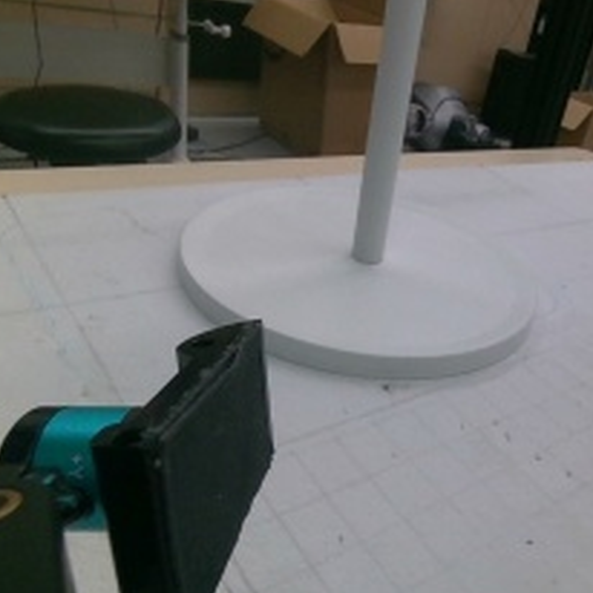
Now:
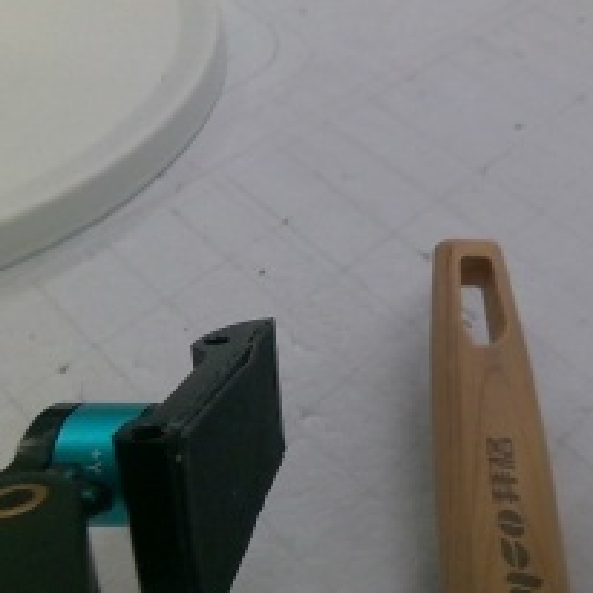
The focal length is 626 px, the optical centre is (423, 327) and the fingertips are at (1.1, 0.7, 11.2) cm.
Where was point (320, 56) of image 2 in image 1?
[579, 310]
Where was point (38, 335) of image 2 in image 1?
[479, 407]
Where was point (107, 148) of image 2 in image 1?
[500, 331]
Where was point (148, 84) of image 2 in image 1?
[508, 307]
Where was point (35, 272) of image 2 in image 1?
[471, 380]
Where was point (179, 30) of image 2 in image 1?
[515, 285]
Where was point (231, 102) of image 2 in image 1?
[540, 324]
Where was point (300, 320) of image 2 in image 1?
out of view
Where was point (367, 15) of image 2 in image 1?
out of view
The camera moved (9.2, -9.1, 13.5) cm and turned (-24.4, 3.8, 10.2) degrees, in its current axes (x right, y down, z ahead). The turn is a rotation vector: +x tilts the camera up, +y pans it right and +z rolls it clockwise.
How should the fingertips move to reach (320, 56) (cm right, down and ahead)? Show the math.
Match in image 1: (579, 310)
Lens distortion: small
With the camera's turn undone = (579, 310) rotated by (24.4, -3.8, -10.2) degrees = (519, -2)
Disparity in x = 519 − 320 = 199 px
Pixels from centre = 519 − 423 = 96 px
Depth = (focal length × move right − pixels from centre × move ahead) ÷ disparity = (626 × 9.2 − 96 × 13.5) ÷ 199 = (5759.2 − 1296) ÷ 199 = 4463.2 ÷ 199 = 22.4 cm
Right of the camera = (x − centre x) × depth ÷ focal length = (320 − 423) × 22.4 ÷ 626 = -3.7 cm
Down from the camera = (y − centre y) × depth ÷ focal length = (56 − 327) × 22.4 ÷ 626 = -9.7 cm
Offset = (right, down, depth) − fingertips = (-3.7, -9.7, 22.4) − (1.1, 0.7, 11.2) = (-4.8, -10.4, 11.2) cm
Is that point where the fingertips would close? no
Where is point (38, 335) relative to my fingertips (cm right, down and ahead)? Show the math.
Match in image 1: (479, 407)
Lens distortion: small
With the camera's turn undone = (479, 407) rotated by (24.4, -3.8, -10.2) degrees = (427, 128)
Disparity in x = 427 − 38 = 389 px
Pixels from centre = 427 − 423 = 4 px
Depth = (focal length × move right − pixels from centre × move ahead) ÷ disparity = (626 × 9.2 − 4 × 13.5) ÷ 389 = (5759.2 − 54) ÷ 389 = 5705.2 ÷ 389 = 14.7 cm
Right of the camera = (x − centre x) × depth ÷ focal length = (38 − 423) × 14.7 ÷ 626 = -9.0 cm
Down from the camera = (y − centre y) × depth ÷ focal length = (335 − 327) × 14.7 ÷ 626 = 0.2 cm
Offset = (right, down, depth) − fingertips = (-9.0, 0.2, 14.7) − (1.1, 0.7, 11.2) = (-10.1, -0.5, 3.5) cm
Is that point where the fingertips would close? no
